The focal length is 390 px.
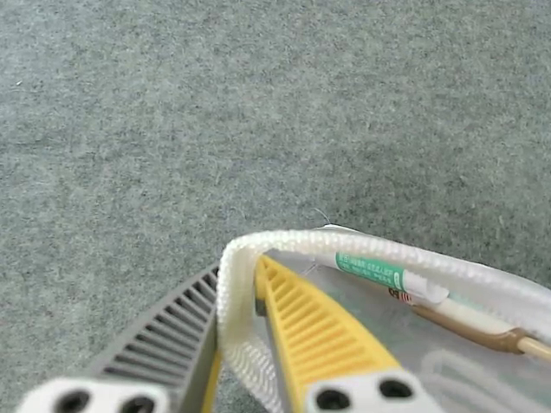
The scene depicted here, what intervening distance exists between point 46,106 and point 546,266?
40.9 centimetres

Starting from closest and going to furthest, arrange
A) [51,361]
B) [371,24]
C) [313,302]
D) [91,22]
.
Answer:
[313,302], [51,361], [91,22], [371,24]

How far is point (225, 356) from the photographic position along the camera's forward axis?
11.2 centimetres

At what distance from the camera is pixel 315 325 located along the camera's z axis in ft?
0.32

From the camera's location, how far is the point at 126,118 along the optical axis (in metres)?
0.30

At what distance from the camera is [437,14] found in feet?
1.19

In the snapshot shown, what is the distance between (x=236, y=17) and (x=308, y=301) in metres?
0.29

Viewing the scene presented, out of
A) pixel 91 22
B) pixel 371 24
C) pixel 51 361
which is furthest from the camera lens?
pixel 371 24

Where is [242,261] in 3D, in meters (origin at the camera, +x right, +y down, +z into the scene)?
(-0.010, 0.017, 0.121)

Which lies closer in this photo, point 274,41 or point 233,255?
point 233,255

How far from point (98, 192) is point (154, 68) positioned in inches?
4.28

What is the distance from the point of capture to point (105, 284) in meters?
0.27

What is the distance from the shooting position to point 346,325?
0.10m

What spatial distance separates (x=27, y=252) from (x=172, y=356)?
0.771ft

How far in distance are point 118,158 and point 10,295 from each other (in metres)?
0.12

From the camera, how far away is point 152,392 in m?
0.07

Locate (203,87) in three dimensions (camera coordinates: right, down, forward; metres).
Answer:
(-0.058, -0.095, 0.314)

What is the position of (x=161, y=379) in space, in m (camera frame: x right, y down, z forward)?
(-0.023, 0.035, 0.080)

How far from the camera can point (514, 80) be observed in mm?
359

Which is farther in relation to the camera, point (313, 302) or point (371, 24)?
point (371, 24)

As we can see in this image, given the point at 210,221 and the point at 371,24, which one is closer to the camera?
the point at 210,221

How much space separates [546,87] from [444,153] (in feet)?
0.42

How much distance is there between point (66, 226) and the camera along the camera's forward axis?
0.28 m
